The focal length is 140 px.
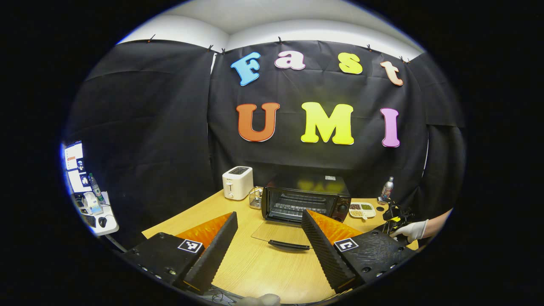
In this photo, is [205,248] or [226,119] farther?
[226,119]

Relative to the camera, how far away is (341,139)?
0.816m

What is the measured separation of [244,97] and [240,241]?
1.033m

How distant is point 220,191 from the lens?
0.824 m

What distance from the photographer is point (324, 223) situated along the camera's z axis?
107 mm

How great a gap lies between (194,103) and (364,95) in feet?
4.079

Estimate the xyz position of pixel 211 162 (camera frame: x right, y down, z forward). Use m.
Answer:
(-0.489, 0.067, 1.046)

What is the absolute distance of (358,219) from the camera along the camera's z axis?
1.653ft

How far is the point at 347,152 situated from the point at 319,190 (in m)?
0.482

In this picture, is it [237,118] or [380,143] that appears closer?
[380,143]

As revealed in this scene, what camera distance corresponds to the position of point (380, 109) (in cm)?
68.1

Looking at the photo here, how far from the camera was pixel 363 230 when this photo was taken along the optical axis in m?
0.414

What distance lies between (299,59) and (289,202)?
1126mm

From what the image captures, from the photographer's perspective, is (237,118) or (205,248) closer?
(205,248)

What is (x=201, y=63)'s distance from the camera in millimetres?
766

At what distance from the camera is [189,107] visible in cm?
80.7

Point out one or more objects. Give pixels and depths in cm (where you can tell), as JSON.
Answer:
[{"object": "small wire basket", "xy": [255, 197]}, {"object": "white toaster", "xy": [237, 182], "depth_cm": 71.1}, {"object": "round light-wood table", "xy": [272, 272]}, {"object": "bottle", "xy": [386, 188]}, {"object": "black electric oven", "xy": [307, 197]}]

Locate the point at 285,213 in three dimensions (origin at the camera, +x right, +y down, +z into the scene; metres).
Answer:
(0.065, 0.297, 0.563)
